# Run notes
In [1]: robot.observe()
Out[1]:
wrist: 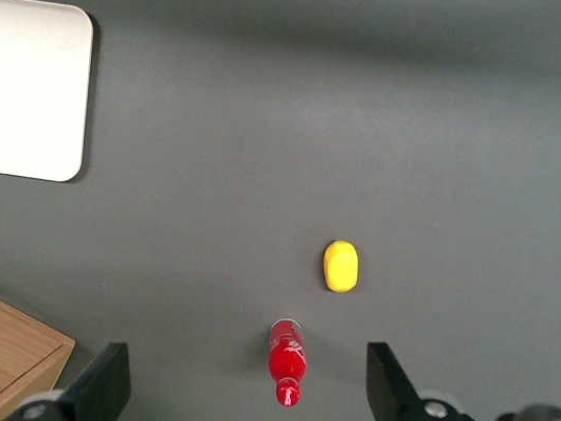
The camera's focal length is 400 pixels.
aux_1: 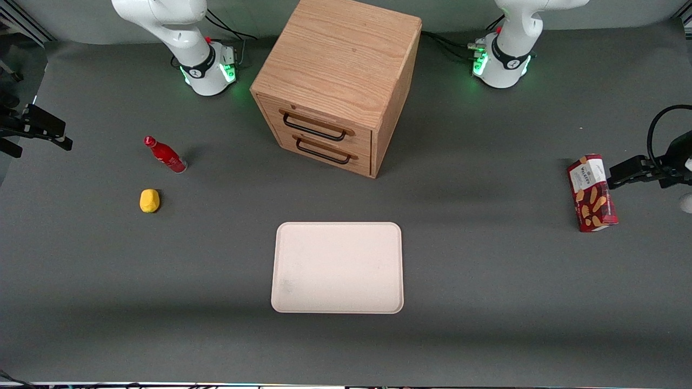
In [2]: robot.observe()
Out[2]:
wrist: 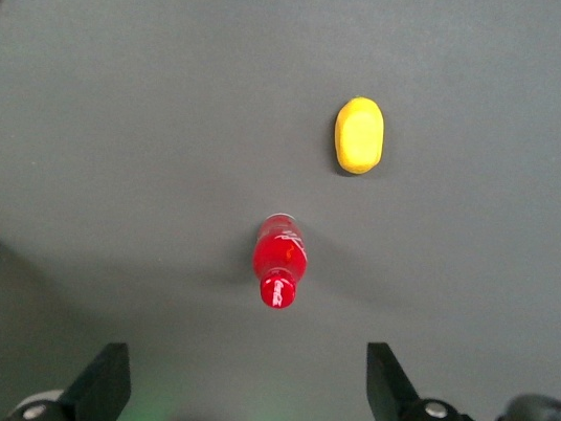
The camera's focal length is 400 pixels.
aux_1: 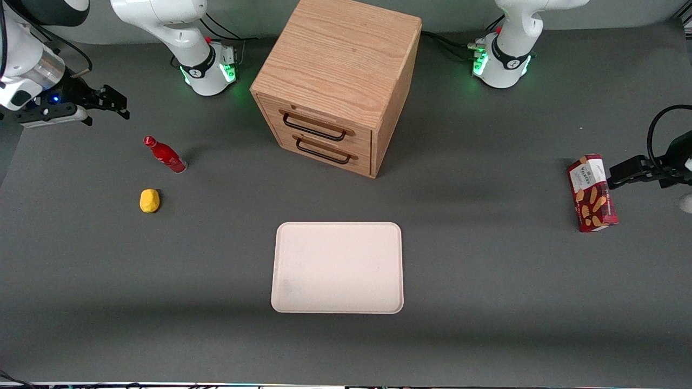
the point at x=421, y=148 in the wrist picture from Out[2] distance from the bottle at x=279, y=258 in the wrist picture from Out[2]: 235 millimeters
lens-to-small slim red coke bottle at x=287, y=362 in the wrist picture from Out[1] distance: 529 millimeters
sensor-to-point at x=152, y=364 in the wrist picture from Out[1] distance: 665 millimeters
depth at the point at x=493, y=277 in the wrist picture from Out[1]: 661 millimeters
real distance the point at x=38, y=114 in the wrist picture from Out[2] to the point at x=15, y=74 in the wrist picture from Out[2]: 50 millimeters
